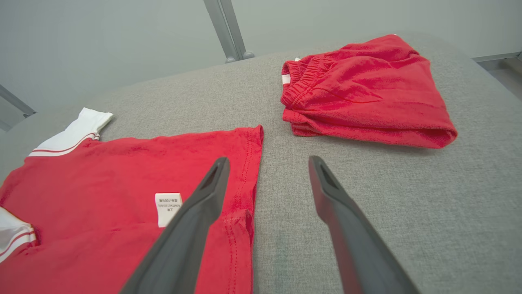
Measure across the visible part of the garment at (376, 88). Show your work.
Real span ≈ 16.3 cm
Opposite edges: (282, 79), (439, 94)
Span in the image = √((439 − 282)² + (94 − 79)²) = 158 px
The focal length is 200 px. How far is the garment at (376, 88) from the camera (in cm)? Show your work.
Distance from the camera = focal length × real span / span in the image = 200 × 16.3 / 158 = 20.6 cm
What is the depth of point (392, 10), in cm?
50.9
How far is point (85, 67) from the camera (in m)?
0.607
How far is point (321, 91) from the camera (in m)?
0.193
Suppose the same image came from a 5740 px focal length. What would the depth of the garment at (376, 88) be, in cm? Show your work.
Distance from the camera = focal length × real span / span in the image = 5740 × 16.3 / 158 = 592.2 cm
